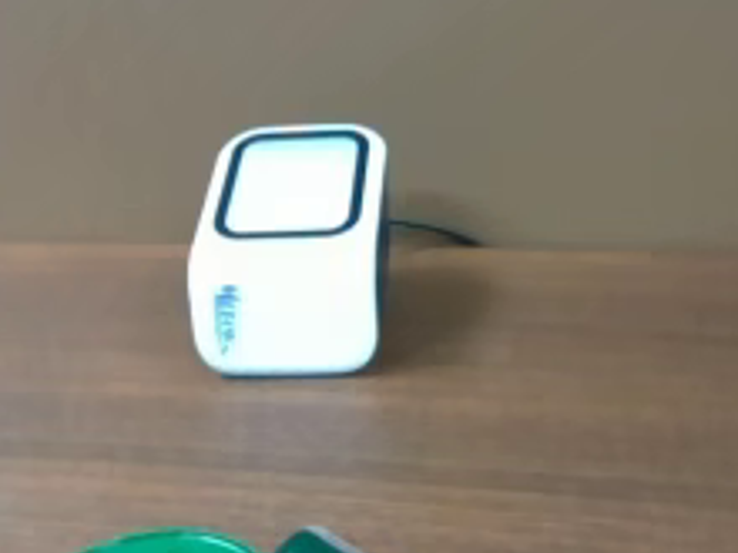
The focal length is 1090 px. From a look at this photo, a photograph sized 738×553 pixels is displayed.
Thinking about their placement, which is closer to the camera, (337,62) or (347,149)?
(347,149)

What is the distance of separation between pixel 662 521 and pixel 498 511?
0.06 meters

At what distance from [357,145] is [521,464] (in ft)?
0.66

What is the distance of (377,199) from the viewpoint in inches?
20.92

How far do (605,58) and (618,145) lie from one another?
5.0 centimetres

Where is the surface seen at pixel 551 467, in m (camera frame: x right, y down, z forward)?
(0.075, 0.077, 0.439)

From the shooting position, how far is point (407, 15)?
0.60m

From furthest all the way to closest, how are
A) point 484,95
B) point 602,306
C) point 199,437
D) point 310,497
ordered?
point 484,95, point 602,306, point 199,437, point 310,497

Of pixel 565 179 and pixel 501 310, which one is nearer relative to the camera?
pixel 501 310

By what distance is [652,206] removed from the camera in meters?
0.61

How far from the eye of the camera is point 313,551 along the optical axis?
0.38 m

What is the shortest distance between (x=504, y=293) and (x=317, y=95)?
6.26 inches

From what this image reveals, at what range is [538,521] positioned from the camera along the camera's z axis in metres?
0.41

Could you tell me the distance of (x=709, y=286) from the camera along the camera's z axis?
57.3 cm

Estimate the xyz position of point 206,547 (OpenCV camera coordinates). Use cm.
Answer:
(-3.9, 6.6, 26.7)

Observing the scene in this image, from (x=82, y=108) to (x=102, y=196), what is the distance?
0.06m

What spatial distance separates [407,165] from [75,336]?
8.23 inches

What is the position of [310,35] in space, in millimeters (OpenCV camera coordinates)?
(-32, -136, 615)

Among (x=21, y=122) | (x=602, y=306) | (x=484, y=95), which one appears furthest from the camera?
(x=21, y=122)

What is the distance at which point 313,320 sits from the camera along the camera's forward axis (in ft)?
1.67

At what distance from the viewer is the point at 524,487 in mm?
429

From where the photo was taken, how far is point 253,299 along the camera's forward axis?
0.51m

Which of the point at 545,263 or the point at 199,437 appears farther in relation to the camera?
the point at 545,263
